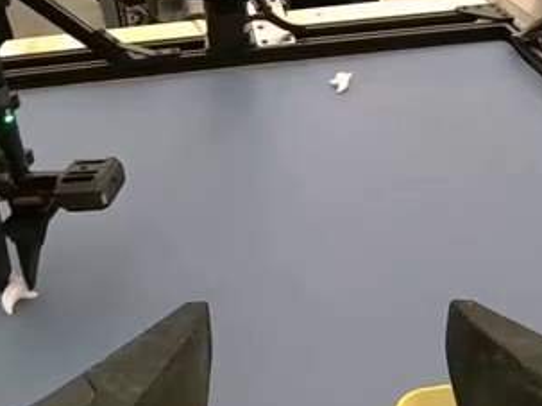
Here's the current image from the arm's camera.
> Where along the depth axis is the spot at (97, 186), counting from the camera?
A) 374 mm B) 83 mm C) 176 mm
A) 374 mm
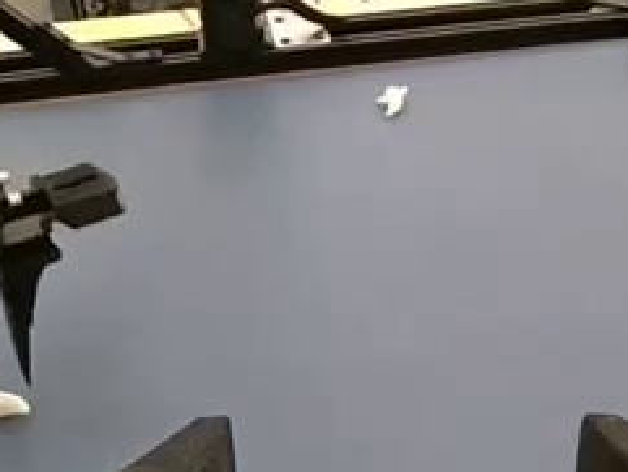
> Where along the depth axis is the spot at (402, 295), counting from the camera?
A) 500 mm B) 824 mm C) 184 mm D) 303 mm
A) 500 mm
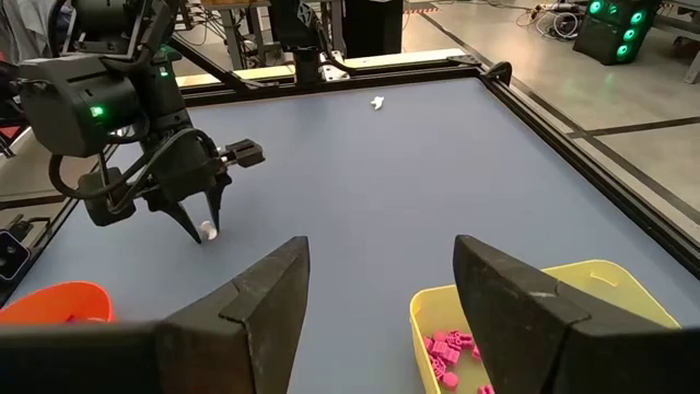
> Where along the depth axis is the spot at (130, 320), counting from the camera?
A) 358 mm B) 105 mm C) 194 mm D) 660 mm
A) 358 mm
